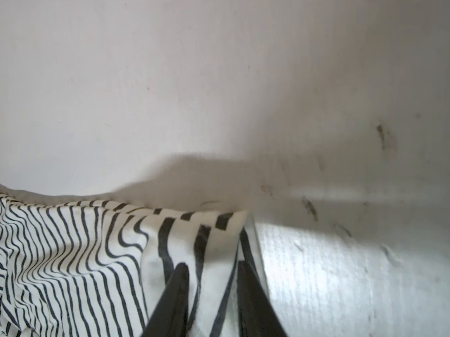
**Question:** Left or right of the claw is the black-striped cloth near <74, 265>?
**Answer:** Should be left.

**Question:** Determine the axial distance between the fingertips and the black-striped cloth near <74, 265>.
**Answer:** Around 7.4 cm forward.

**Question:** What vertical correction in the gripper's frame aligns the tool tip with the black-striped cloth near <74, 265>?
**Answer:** You'd move 9.1 cm down.

